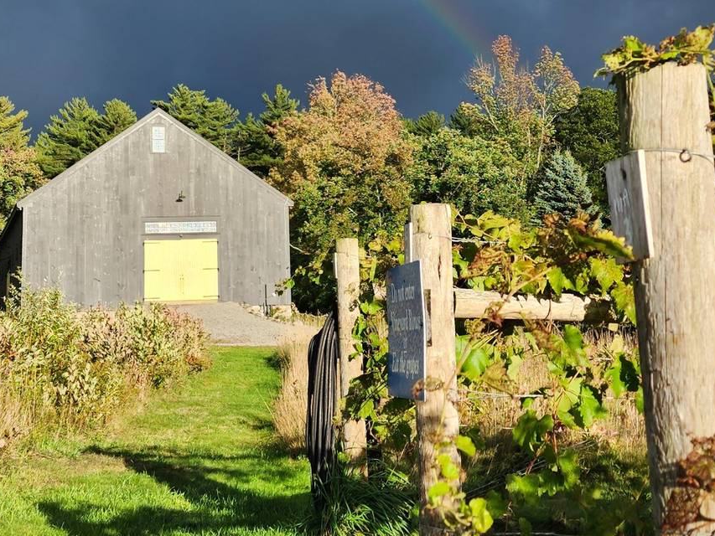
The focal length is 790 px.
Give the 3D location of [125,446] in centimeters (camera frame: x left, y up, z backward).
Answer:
(255, -197, -869)

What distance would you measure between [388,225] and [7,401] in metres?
19.6

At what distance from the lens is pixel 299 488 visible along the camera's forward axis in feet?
22.1

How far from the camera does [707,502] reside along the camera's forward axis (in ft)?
6.46

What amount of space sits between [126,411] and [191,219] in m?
16.9

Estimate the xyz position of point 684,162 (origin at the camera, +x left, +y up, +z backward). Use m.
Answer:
(-0.84, 0.27, -2.04)

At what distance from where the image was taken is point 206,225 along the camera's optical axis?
2694 centimetres

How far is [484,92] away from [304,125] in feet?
36.8

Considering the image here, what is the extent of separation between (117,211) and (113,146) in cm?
222

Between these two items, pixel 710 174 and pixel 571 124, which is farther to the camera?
pixel 571 124

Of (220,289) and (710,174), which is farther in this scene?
(220,289)

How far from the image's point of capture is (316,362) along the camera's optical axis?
544cm

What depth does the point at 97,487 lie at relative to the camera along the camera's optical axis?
6.76 metres

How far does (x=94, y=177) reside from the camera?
26415mm

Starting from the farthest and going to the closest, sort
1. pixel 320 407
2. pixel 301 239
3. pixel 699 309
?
pixel 301 239
pixel 320 407
pixel 699 309

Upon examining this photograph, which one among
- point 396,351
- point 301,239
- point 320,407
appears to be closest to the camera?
point 396,351

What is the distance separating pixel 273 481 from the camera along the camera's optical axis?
698cm

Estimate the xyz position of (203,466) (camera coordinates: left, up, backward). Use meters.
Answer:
(1.52, -1.95, -7.80)

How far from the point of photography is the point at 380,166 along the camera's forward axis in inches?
1349

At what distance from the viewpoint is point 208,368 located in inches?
602

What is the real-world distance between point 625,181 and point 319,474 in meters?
3.54

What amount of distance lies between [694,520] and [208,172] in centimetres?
2611

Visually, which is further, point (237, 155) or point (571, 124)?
point (237, 155)
